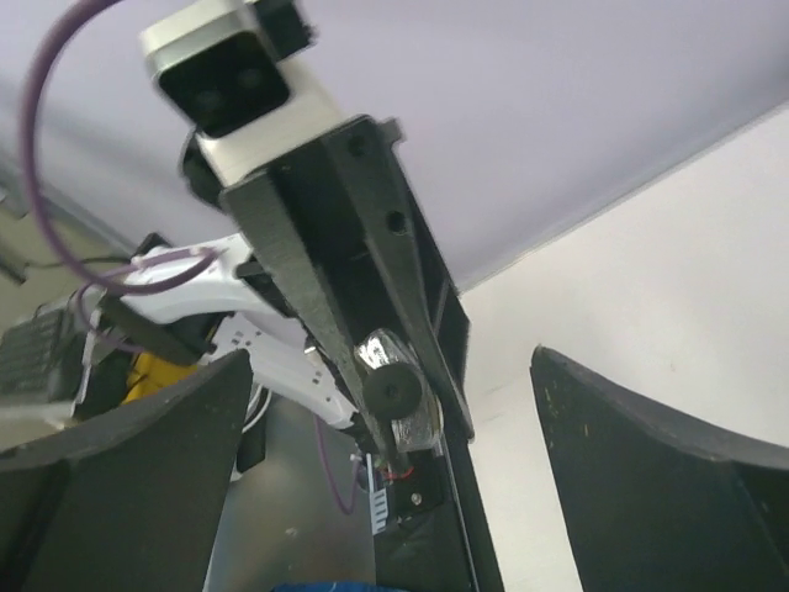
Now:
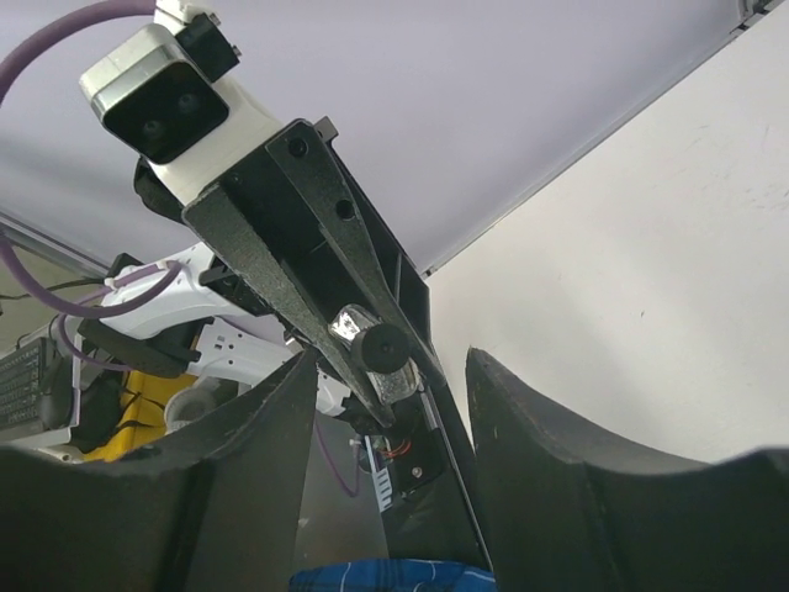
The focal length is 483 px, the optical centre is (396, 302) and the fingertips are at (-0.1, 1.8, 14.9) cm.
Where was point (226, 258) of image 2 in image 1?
[257, 251]
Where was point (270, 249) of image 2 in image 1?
[307, 251]
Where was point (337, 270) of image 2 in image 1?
[375, 287]
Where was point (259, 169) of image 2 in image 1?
[312, 162]
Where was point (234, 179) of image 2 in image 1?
[284, 168]
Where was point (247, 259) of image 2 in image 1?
[280, 257]
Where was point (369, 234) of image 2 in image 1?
[418, 255]
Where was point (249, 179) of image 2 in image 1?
[299, 171]
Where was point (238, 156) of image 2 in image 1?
[293, 143]
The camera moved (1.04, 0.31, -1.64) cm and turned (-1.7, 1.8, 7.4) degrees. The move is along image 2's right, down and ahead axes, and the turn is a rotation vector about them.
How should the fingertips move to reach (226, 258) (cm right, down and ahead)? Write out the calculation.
Match in image 1: (257, 251)
Lens distortion: small
Corrected for the turn = (257, 251) rotated by (1.7, -1.8, -7.4) degrees = (234, 256)
Shift in x = 234 - 226 = 8 px, too small to triangulate
Depth by eye: about 20.0 cm
Right of the camera = (x - centre x) * depth / focal length = (226 - 396) * 20.0 / 483 = -7.0 cm
Down from the camera = (y - centre y) * depth / focal length = (258 - 302) * 20.0 / 483 = -1.8 cm
From the fingertips = (right, down, depth) - fingertips = (-7.0, -1.8, 20.0) - (-0.1, 1.8, 14.9) = (-6.9, -3.6, 5.1) cm
Between the fingers? no
